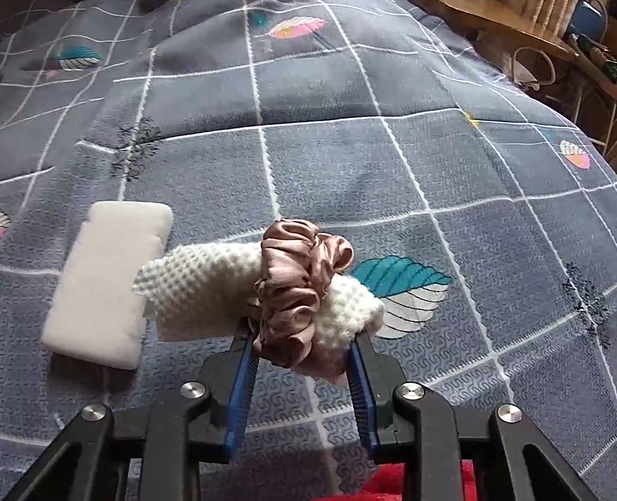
Measured from the camera, the spot at (163,101) sits behind the spot at (513,229) by 1.6 inches.
From the viewpoint of this photo, the spot at (143,120) is 9.6 inches away.
Seen from the camera, the spot at (176,228) lies further off than the spot at (251,340) by about 3.6 inches.
Depth comparison of the spot at (410,124) and the spot at (40,237): the farther is the spot at (410,124).
Straight-line distance, the spot at (513,229) to the spot at (163,101): 12.3 inches.
The spot at (143,120) and the spot at (176,228) are 4.9 inches apart.
The spot at (40,237) lies at a distance from the spot at (251,340) of about 7.2 inches.
